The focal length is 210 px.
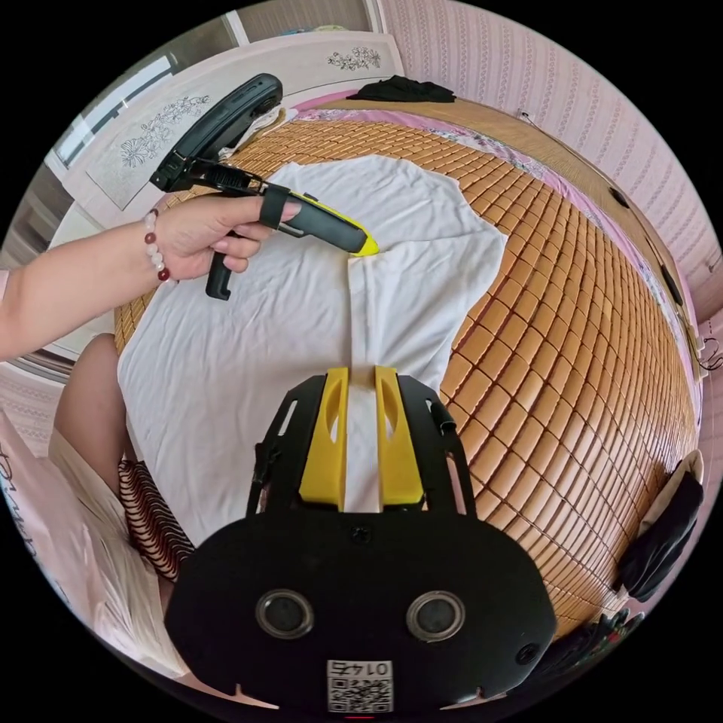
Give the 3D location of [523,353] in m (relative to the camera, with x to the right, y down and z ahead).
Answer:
(0.176, -0.013, 0.185)

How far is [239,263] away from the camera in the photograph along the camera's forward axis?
16.4cm

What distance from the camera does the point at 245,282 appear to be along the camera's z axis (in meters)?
0.234

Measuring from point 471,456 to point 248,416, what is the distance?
21.8 cm

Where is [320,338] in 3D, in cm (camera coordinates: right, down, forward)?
(-3.8, -2.7, 20.7)

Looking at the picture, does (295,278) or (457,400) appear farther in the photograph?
(295,278)

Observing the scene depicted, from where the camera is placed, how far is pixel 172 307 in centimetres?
23.7

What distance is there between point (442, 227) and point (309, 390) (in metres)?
0.273

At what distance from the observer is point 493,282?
0.686 feet

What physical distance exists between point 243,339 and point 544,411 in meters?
0.334

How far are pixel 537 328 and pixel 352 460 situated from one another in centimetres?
24.2

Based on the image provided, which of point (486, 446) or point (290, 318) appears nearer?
point (486, 446)

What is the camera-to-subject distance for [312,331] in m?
0.209

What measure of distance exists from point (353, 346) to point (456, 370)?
101 mm

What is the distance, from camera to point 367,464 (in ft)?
0.548

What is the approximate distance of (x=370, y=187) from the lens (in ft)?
0.872

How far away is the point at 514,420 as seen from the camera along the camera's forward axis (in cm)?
17.0

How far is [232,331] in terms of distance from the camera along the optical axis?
21.9 cm

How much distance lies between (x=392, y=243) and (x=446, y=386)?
179mm

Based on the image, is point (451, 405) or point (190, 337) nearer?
point (451, 405)

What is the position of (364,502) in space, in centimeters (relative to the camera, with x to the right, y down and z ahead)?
(0.5, 11.4, 15.7)
